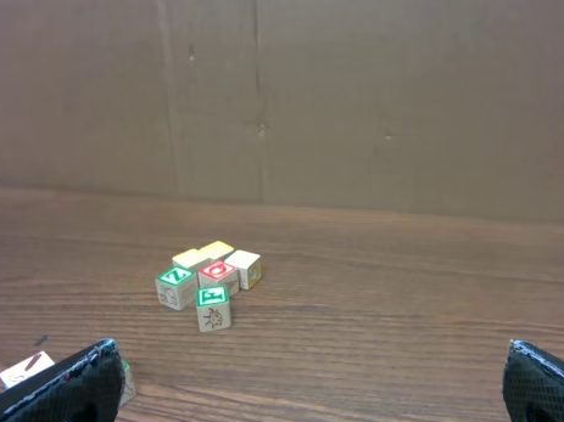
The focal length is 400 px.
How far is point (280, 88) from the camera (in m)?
0.590
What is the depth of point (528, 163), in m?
0.578
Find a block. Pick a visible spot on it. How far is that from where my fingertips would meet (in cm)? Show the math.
Where the fingertips would meet: pixel (310, 362), depth ≈ 9.5 cm
Block: pixel (243, 259), depth ≈ 44.1 cm
Forward = object depth − fingertip depth = 44.1 − 9.5 = 34.6 cm
Right of the fingertips ≈ -7.5 cm
Down from the fingertips ≈ 1.2 cm
Total distance = √(forward² + right² + down²) = √(34.6² + (-7.5)² + 1.2²) = 35.4 cm
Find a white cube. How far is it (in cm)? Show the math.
Pixel: (177, 281)
Edge pixels: (176, 266), (176, 309)
Size in pixels = 309 − 266 = 43 px
Actual size ≈ 4.4 cm
Depth = focal length × actual size ÷ size in pixels = 400 × 4.4 ÷ 43 = 40.9 cm
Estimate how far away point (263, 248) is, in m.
0.523
